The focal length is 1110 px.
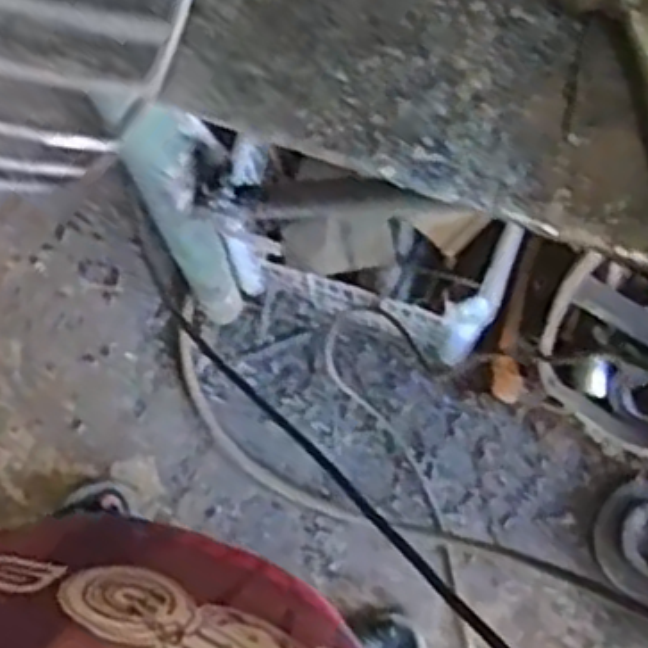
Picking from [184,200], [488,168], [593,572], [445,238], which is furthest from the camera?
[593,572]

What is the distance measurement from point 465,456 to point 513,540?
0.112 metres

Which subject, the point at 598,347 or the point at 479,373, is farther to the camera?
the point at 479,373

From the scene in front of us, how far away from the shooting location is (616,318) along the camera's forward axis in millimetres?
1187

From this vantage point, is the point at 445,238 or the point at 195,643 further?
the point at 445,238

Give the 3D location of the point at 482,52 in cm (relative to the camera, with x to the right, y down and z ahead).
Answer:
(7.3, -12.5, 50.0)

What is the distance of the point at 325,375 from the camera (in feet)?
4.449

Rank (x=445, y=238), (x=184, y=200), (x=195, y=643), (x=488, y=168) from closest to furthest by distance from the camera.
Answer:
1. (x=195, y=643)
2. (x=488, y=168)
3. (x=184, y=200)
4. (x=445, y=238)

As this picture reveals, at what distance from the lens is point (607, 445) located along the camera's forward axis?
129.4 cm

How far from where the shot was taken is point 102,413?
4.429 ft

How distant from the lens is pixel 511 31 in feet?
1.653

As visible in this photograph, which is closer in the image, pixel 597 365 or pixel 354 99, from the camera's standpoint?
pixel 354 99

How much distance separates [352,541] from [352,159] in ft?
2.933

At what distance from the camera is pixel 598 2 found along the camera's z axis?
478mm

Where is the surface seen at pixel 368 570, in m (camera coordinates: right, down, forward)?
(0.053, 0.286, 1.309)

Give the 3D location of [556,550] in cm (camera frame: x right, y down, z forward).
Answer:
(27.1, 26.4, 129.6)

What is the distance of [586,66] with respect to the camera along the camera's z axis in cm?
50.1

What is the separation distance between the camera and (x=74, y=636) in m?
0.336

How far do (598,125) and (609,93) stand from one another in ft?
0.052

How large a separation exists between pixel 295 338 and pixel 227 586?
38.16 inches

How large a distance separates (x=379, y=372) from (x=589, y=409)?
10.57 inches

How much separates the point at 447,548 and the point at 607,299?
35.6cm

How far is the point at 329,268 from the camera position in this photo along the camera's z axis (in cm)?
122.3
